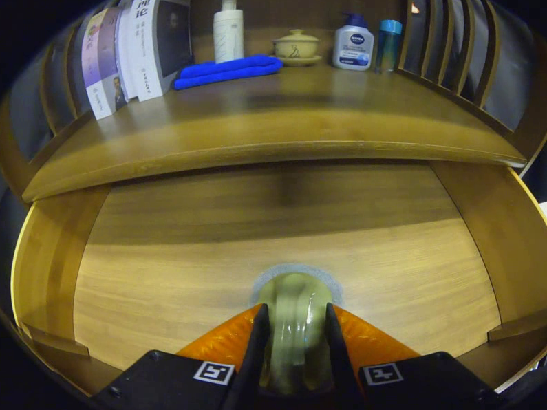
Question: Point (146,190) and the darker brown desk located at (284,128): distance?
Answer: I'd say 0.230 m.

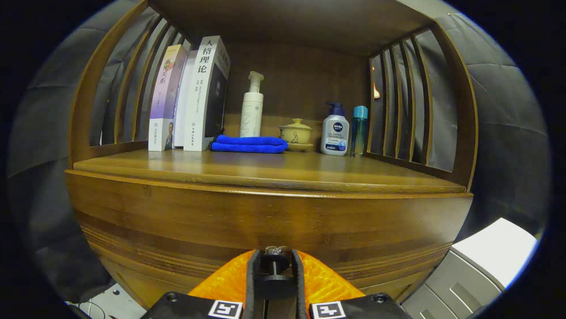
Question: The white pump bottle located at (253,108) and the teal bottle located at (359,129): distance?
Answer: I'd say 0.242 m.

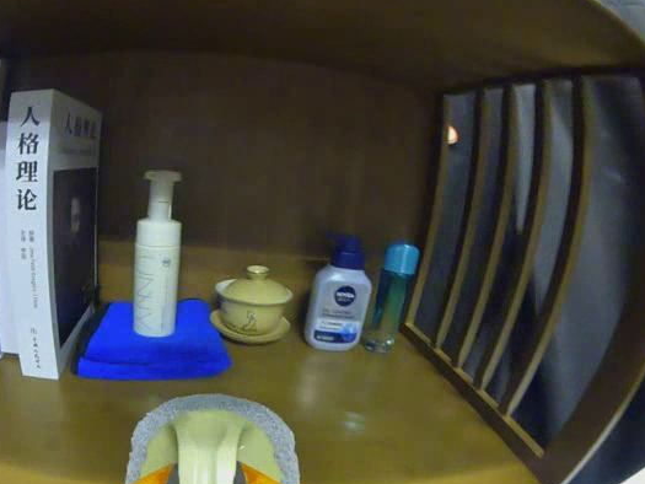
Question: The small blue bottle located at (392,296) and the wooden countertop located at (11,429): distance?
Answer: I'd say 0.378 m.

